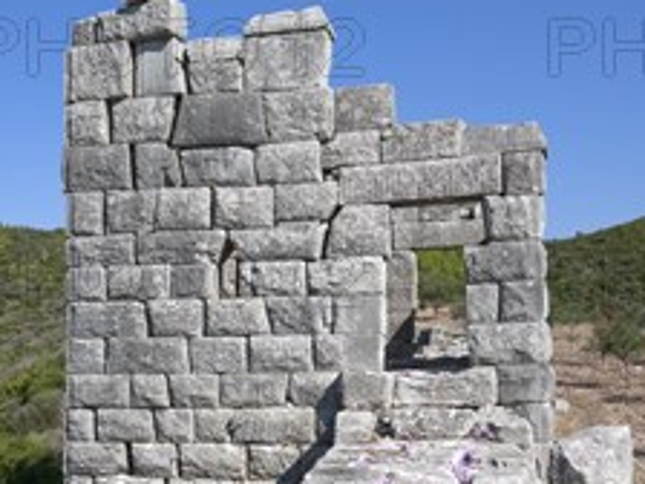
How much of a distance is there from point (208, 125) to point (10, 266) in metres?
37.9

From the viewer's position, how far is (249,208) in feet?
21.5

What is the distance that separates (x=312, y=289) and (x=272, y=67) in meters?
1.49

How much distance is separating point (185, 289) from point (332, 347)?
109 cm

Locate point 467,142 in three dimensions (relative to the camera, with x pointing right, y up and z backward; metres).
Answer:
(0.92, 0.62, -6.38)

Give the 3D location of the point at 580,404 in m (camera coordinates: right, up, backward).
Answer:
(3.90, -2.49, -14.83)

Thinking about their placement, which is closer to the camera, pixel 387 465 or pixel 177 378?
pixel 387 465

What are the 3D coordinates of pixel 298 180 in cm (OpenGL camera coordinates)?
(-17, 40, -649)

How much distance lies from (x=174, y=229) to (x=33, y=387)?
930cm

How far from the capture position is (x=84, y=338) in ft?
22.0

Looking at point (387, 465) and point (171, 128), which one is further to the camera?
point (171, 128)

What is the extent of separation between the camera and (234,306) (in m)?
6.51

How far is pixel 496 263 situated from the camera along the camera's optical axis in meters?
6.26

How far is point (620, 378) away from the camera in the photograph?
725 inches

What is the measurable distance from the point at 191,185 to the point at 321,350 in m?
1.44

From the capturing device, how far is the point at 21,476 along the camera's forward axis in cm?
881

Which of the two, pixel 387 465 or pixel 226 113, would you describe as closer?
pixel 387 465

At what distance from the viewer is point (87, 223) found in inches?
266

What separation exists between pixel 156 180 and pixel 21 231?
48.5 m

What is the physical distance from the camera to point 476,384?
6.16m

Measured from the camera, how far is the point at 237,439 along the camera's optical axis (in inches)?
253
